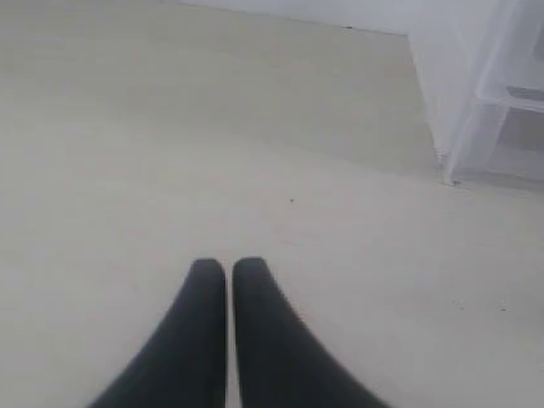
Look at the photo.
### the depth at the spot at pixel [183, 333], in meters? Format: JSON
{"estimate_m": 0.089}

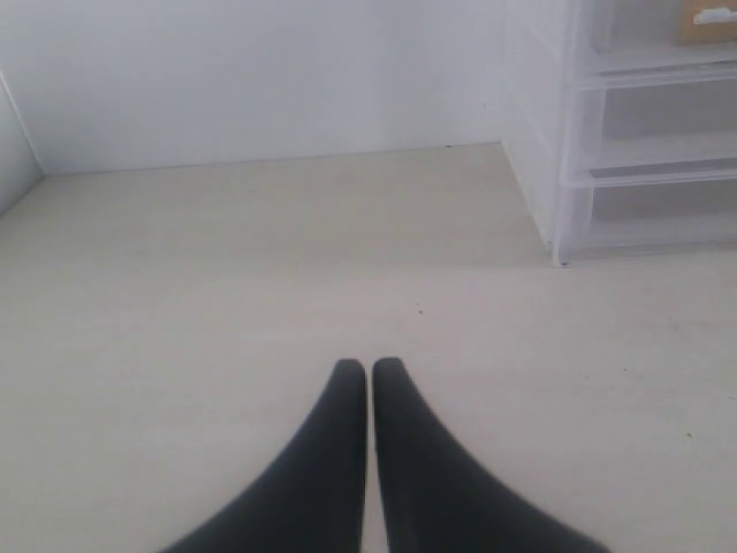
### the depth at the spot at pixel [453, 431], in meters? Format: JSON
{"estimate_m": 0.337}

